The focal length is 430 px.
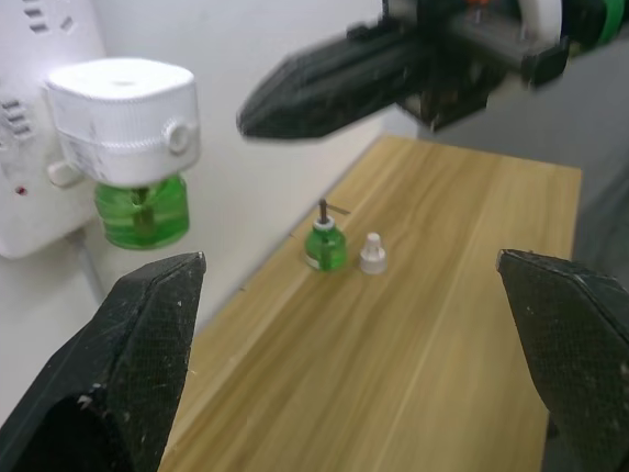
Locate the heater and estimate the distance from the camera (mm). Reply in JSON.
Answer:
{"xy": [125, 116], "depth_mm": 172}

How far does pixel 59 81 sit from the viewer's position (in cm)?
17.6

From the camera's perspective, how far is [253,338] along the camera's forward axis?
397 millimetres

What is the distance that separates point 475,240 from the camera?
0.484m

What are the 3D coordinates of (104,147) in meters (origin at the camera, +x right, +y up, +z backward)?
(-0.085, 0.036, -0.175)

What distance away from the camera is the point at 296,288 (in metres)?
0.444

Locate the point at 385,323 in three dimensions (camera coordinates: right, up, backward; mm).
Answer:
(64, -79, -399)

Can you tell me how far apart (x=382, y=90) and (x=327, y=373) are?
268mm

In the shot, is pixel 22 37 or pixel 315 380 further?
pixel 315 380

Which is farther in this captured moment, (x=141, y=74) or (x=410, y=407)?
(x=410, y=407)

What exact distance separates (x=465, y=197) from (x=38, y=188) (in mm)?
473

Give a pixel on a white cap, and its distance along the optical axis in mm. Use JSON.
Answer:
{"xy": [374, 254], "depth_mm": 444}

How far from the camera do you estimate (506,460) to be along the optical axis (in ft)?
0.976

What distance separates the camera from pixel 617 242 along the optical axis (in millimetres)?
937

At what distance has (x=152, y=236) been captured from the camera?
0.684 ft

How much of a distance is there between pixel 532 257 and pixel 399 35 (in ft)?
0.335

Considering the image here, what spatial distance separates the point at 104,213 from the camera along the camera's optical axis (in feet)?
0.651

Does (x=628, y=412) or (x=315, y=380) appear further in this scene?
(x=315, y=380)
